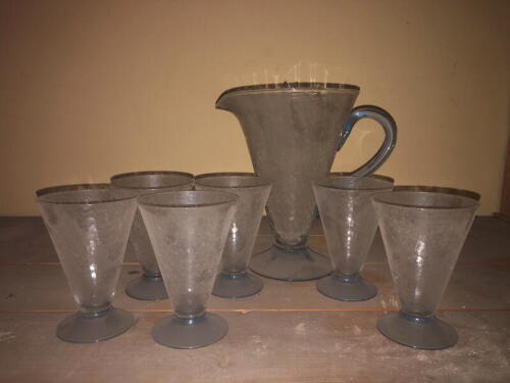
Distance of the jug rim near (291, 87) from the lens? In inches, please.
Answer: 22 in
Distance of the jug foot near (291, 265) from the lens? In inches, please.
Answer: 24 in
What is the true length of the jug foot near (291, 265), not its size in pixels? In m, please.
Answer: 0.09 m
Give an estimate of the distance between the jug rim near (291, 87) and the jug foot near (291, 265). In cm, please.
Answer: 19 cm
